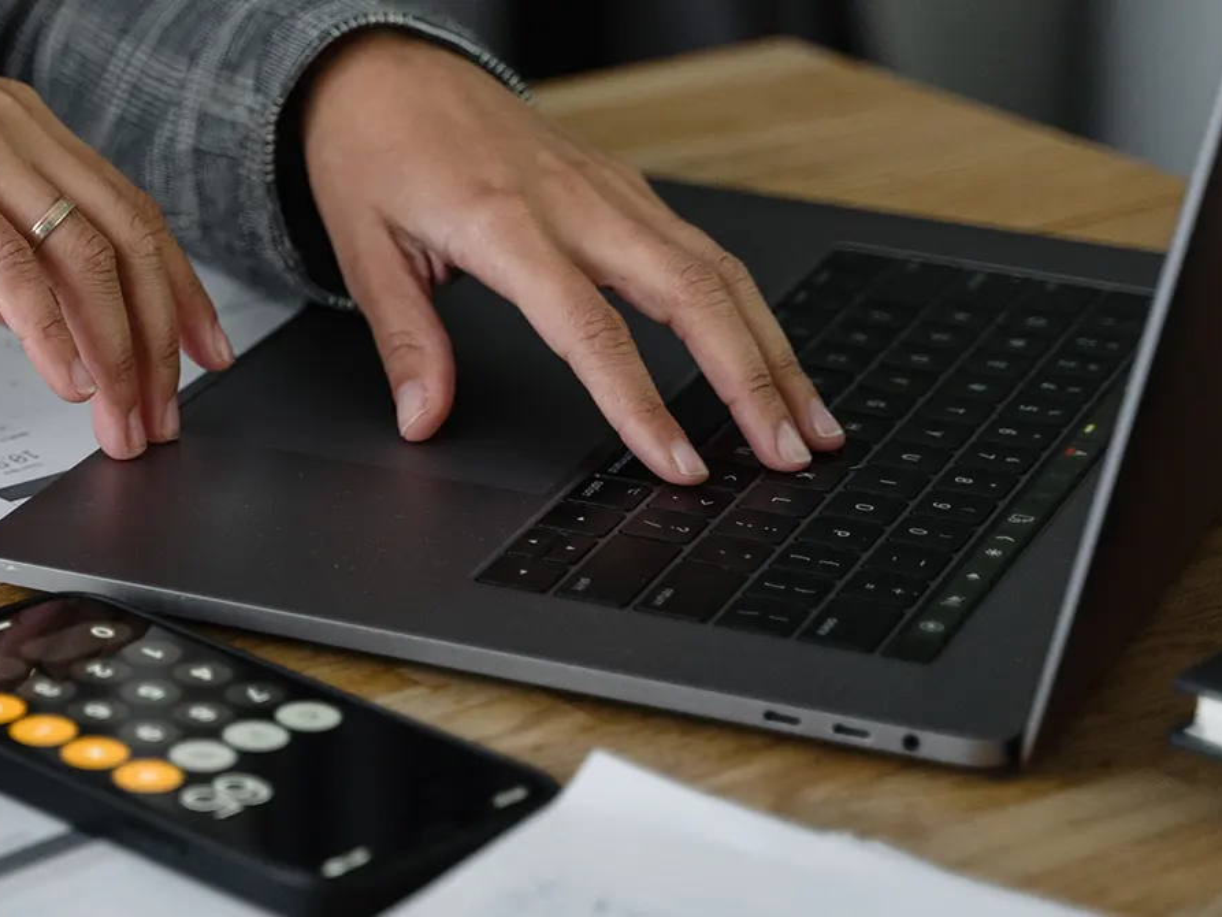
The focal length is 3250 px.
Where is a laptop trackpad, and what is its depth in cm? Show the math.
Location: (482, 429)
Endpoints: (184, 409), (694, 371)
Apparent size = √((694 − 184)² + (409 − 371)²) = 511 px
Actual size ≈ 14.2 cm
Distance from the camera = focal length × actual size ÷ apparent size = 3250 × 14.2 ÷ 511 = 90.3 cm
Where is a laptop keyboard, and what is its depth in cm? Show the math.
Location: (879, 501)
Endpoints: (489, 583), (1150, 308)
Apparent size = √((1150 − 489)² + (583 − 308)²) = 716 px
Actual size ≈ 18.1 cm
Distance from the camera = focal length × actual size ÷ apparent size = 3250 × 18.1 ÷ 716 = 82.2 cm
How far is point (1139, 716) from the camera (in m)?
0.738
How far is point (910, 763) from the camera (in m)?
0.715
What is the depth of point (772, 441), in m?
0.841
